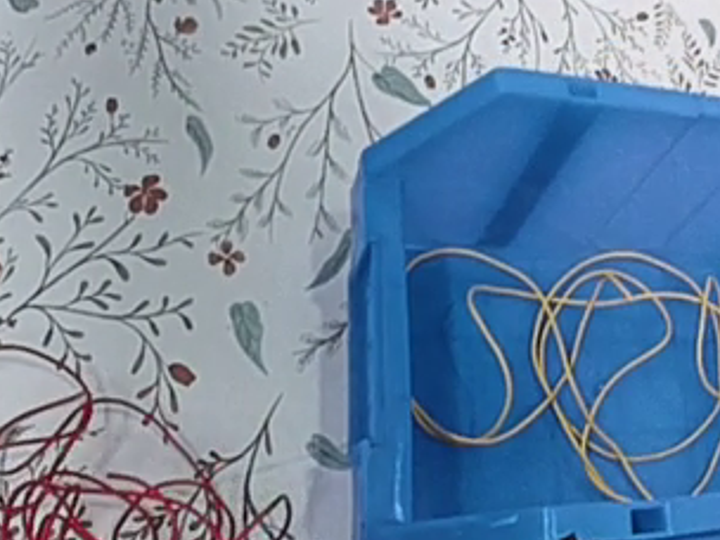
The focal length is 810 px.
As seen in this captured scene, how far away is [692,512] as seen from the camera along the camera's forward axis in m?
0.206

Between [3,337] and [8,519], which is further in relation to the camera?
[3,337]

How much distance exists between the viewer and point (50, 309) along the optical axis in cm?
31.3

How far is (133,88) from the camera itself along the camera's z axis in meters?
0.363

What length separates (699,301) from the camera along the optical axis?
0.358m

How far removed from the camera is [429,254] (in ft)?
1.136

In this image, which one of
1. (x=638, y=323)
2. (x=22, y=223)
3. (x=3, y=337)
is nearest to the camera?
(x=3, y=337)

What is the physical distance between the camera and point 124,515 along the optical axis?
11.31 inches

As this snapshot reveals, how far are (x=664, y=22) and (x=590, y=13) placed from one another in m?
0.051

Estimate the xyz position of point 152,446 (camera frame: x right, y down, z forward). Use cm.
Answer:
(-7.9, 6.9, 30.0)

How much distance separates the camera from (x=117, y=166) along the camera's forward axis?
34.5 cm

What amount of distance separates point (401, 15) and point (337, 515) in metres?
0.254

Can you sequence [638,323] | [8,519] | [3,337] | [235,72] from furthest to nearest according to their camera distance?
[235,72] > [638,323] > [3,337] > [8,519]

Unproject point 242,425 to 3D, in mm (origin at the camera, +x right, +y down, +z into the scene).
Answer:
(-45, 61, 310)

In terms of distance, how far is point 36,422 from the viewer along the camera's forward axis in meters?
0.294

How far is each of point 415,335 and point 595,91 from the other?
125mm

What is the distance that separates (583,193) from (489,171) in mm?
44

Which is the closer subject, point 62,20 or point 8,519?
point 8,519

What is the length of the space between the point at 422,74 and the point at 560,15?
3.97 inches

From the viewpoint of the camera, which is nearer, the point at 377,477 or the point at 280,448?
the point at 377,477

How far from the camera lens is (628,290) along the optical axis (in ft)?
1.173

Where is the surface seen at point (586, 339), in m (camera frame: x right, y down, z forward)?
(0.099, 0.031, 0.344)

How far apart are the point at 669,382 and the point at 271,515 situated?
181 mm
